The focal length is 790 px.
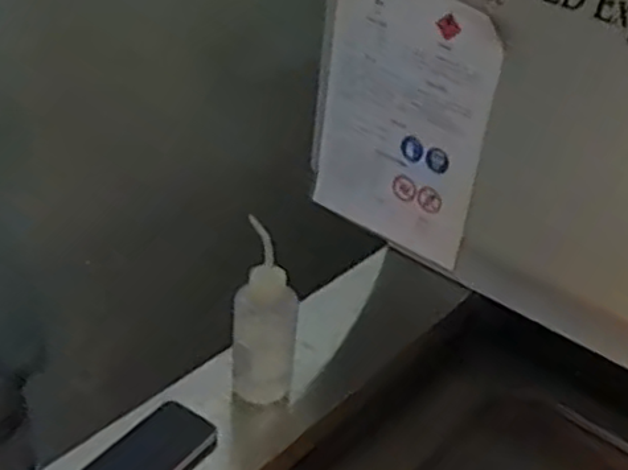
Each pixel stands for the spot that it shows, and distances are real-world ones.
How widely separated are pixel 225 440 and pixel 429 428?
0.29m

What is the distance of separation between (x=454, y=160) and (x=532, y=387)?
37.3 cm

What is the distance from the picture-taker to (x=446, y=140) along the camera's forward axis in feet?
2.64

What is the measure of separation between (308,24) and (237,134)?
0.537 feet

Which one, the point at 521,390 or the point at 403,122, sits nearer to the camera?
the point at 403,122

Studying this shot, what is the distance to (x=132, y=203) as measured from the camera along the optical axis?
93.4cm

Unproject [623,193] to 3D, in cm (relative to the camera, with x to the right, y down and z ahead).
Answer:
(28.0, -3.8, 71.2)

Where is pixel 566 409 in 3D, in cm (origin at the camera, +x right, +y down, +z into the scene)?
(32.4, 22.5, 100.8)

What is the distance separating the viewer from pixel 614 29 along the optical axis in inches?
25.90

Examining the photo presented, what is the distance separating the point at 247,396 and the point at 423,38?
42.6 cm

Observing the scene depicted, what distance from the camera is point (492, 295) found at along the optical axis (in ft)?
2.73

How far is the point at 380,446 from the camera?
0.99 meters

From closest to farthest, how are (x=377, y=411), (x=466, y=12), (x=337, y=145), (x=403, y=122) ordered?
1. (x=466, y=12)
2. (x=403, y=122)
3. (x=337, y=145)
4. (x=377, y=411)

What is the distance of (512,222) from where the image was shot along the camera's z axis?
786 mm

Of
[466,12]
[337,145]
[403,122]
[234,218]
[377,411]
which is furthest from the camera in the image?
[234,218]

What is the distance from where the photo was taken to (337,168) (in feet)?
3.00

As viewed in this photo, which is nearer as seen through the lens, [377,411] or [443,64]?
[443,64]

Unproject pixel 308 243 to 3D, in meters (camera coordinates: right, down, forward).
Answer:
(-0.008, 0.014, 1.263)

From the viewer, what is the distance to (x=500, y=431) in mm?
1008

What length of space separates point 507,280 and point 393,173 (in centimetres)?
16.7

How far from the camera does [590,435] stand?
1.00m

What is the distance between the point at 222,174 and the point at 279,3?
0.24m

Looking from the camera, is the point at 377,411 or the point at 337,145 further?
the point at 377,411
